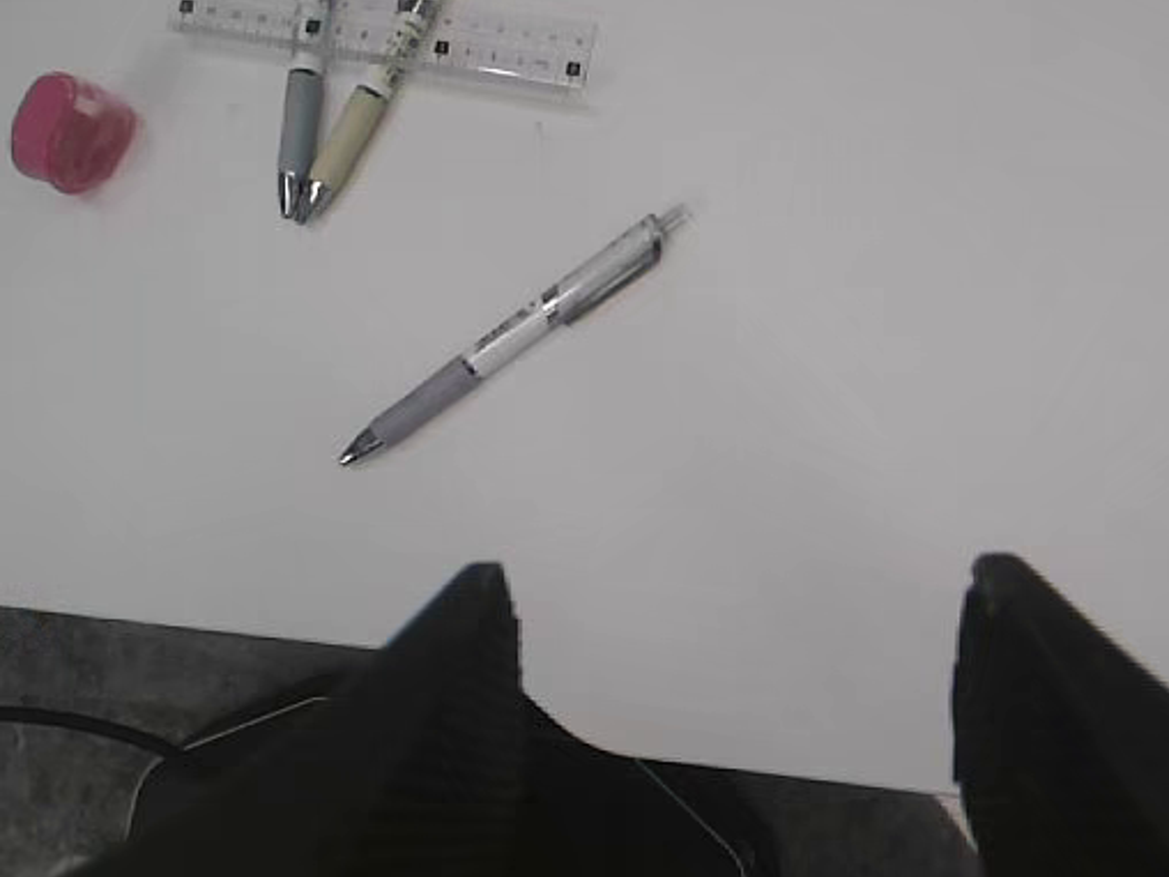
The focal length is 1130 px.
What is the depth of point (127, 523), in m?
0.400
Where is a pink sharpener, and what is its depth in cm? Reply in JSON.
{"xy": [72, 130], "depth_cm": 40.5}
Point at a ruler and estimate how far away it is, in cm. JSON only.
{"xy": [518, 51], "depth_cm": 41.7}
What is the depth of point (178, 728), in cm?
119.8
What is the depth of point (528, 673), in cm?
38.2
